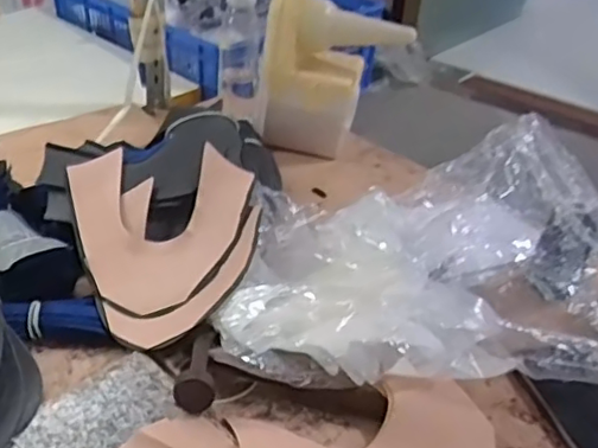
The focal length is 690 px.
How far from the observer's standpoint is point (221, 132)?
779 millimetres

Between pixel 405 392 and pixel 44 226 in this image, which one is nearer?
pixel 405 392

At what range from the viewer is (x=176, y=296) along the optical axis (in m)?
0.656

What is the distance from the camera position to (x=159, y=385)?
1.892 ft

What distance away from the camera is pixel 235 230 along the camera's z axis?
694mm

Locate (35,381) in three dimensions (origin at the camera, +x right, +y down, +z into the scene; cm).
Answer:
(-22.6, 13.5, 56.4)

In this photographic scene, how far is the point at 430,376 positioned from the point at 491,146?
0.271 metres

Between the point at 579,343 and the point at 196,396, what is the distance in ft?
1.019

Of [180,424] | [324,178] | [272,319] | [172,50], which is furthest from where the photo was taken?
[172,50]

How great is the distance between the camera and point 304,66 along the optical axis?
2.994ft

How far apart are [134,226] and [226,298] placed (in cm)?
13.8

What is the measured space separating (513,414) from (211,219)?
0.331 m

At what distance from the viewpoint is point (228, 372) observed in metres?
0.606

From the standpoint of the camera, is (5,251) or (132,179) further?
(132,179)

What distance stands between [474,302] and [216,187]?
277mm

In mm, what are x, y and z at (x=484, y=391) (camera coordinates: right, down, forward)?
(164, 151, 647)

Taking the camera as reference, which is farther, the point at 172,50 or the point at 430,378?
the point at 172,50

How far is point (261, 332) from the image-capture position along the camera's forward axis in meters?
0.602

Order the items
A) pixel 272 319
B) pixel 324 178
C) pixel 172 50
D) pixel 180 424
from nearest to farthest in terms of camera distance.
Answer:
pixel 180 424
pixel 272 319
pixel 324 178
pixel 172 50

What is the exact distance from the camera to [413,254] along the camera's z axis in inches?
26.61

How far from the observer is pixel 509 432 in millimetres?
604

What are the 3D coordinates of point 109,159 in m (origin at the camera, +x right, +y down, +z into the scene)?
(-0.210, -0.072, 0.740)

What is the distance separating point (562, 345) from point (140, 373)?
350 millimetres
